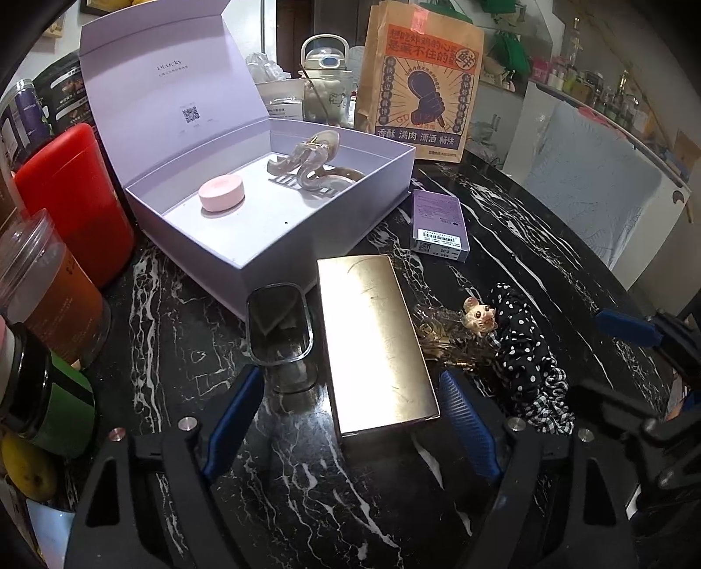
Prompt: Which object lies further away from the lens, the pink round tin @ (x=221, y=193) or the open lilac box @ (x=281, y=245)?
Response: The pink round tin is further.

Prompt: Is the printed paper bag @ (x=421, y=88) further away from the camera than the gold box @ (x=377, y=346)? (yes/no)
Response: Yes.

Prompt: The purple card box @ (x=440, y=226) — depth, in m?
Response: Estimated at 0.224 metres.

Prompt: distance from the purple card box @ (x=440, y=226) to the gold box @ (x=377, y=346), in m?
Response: 0.148 metres

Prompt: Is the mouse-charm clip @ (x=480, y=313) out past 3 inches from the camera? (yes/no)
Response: Yes.

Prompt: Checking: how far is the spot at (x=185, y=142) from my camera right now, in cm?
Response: Roughly 23.3 centimetres.

